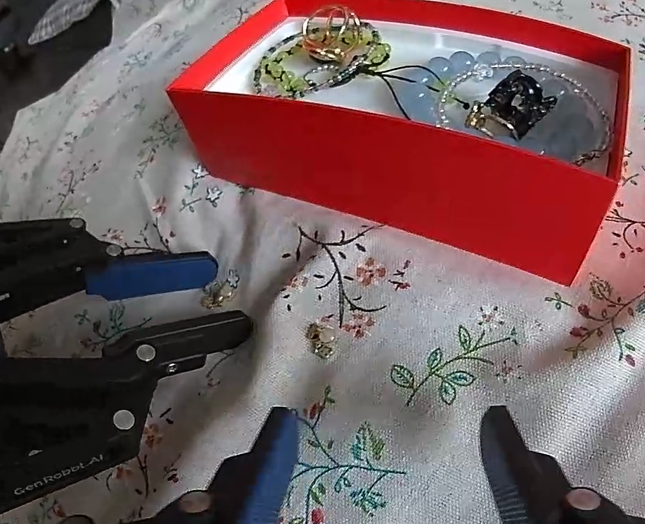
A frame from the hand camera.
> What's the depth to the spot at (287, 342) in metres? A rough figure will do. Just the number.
0.16
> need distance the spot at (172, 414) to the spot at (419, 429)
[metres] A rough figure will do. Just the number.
0.09
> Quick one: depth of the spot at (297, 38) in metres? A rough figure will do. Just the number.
0.20
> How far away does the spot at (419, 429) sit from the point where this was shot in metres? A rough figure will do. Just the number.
0.13
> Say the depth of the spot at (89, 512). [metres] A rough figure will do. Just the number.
0.14
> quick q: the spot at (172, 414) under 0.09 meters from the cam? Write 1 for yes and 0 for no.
0
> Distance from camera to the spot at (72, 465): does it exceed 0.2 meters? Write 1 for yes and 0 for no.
0
